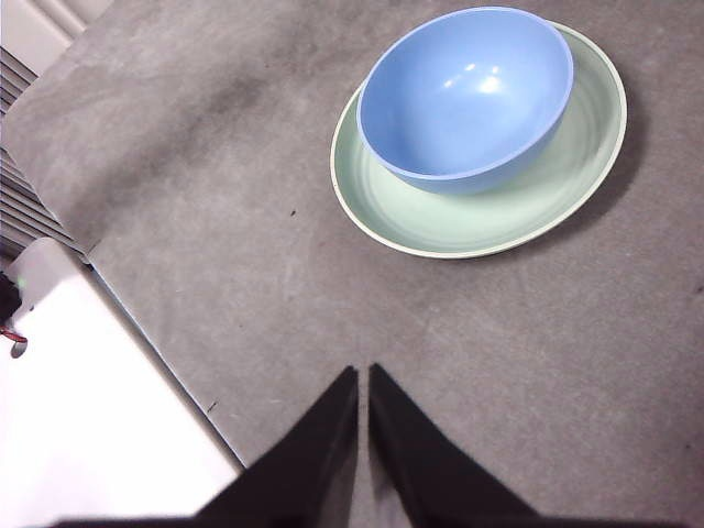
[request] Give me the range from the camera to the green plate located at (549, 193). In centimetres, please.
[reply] 31.9
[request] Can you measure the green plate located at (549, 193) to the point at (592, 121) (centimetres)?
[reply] 5.4
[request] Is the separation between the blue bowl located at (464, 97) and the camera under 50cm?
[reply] Yes.
